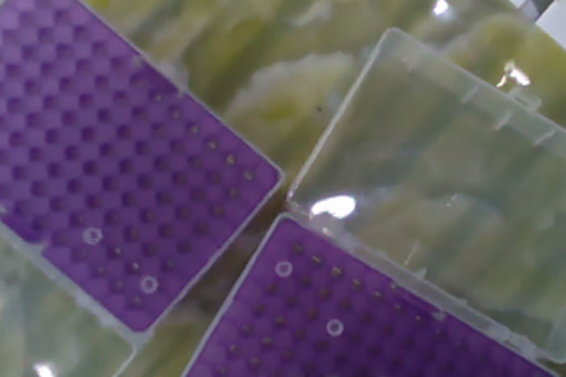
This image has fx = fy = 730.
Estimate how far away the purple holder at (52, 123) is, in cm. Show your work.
Physical size ≈ 7.9 cm
Opposite edges: (18, 236), (157, 71)
Apparent size = √((157 − 18)² + (236 − 71)²) = 216 px
Distance from the camera = focal length × physical size ÷ apparent size = 730 × 7.9 ÷ 216 = 26.7 cm
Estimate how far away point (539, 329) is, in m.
0.316
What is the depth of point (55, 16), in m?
0.270
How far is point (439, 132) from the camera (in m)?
0.318
